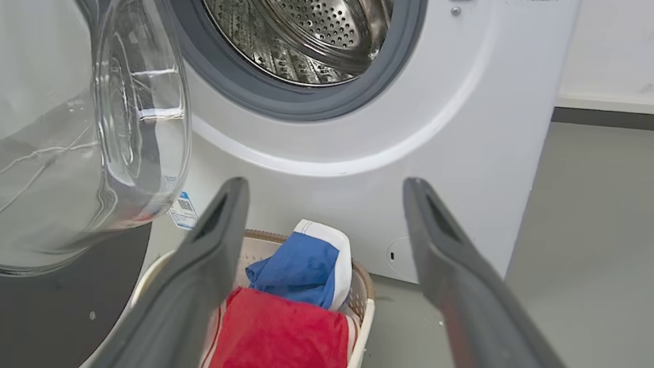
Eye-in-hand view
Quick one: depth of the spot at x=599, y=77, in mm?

889 millimeters

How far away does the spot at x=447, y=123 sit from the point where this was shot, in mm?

433 millimeters

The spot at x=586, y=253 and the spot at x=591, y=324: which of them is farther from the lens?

the spot at x=586, y=253

